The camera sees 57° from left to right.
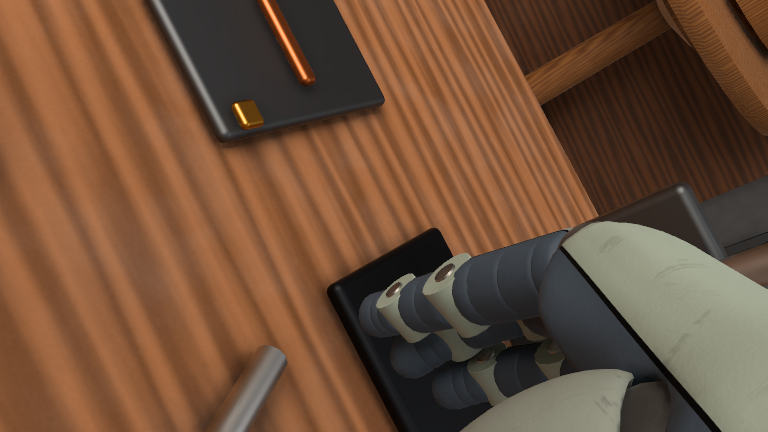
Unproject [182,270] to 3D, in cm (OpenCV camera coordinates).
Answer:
(-9.1, 2.5, 32.2)

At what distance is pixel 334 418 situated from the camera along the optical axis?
0.353 meters

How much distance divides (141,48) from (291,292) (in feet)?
0.474

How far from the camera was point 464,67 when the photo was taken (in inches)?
24.70

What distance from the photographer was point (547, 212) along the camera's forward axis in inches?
24.93

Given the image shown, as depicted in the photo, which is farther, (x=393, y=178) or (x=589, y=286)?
(x=393, y=178)

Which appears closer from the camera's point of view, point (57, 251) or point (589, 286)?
point (589, 286)

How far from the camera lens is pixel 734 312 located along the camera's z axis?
0.080 m

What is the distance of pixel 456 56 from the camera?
0.624 metres

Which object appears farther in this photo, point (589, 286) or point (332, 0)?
point (332, 0)

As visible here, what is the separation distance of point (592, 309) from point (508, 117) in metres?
0.573

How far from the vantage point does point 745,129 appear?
8.100 feet

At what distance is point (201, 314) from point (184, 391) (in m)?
0.037

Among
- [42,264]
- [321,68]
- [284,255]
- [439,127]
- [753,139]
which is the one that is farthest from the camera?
[753,139]

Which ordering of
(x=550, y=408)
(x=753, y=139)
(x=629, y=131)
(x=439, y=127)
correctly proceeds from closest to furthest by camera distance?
1. (x=550, y=408)
2. (x=439, y=127)
3. (x=753, y=139)
4. (x=629, y=131)

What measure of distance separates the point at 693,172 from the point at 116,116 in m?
2.590

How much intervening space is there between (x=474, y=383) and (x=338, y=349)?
0.201 meters

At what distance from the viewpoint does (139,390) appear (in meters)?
0.284

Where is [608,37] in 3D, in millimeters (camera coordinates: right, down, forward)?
(755, -600, 2390)

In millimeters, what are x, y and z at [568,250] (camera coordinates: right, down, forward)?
(30, 6, 114)

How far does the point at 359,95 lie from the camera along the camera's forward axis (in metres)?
0.468

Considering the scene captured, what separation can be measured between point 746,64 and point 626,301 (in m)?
2.087

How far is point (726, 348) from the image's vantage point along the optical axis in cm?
7.4
